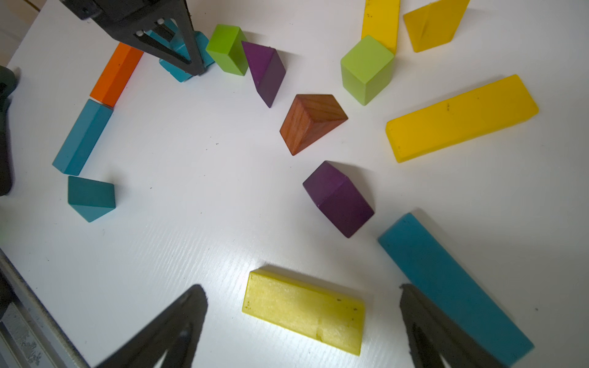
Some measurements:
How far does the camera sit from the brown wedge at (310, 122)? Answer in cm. 16.1 cm.
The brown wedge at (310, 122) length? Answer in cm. 5.7 cm.
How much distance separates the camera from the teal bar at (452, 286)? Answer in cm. 13.1 cm.
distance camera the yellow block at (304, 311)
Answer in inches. 5.8 in.
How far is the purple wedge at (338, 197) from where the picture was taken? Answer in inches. 5.8 in.
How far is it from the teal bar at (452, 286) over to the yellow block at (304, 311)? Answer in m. 0.098 m.
